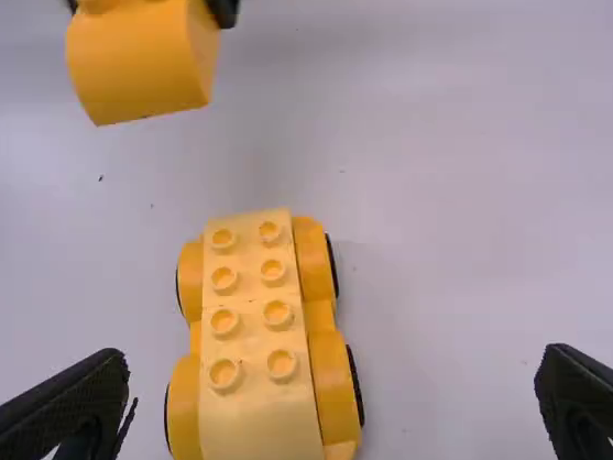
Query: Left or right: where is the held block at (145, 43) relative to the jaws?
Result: left
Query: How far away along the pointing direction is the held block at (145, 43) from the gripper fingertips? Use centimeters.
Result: 4.0
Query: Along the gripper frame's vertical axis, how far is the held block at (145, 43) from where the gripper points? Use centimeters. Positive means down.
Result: -6.5
